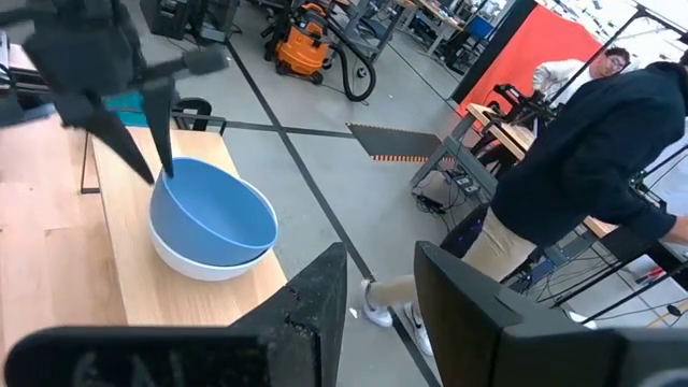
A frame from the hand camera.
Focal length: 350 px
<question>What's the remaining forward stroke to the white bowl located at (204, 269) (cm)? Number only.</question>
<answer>22.1</answer>
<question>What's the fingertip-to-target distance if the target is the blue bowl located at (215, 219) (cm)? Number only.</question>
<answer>36.1</answer>
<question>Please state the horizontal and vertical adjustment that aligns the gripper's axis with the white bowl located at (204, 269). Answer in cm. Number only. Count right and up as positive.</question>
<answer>(-16.3, -14.7)</answer>
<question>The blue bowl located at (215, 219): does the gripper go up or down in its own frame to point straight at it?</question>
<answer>down</answer>
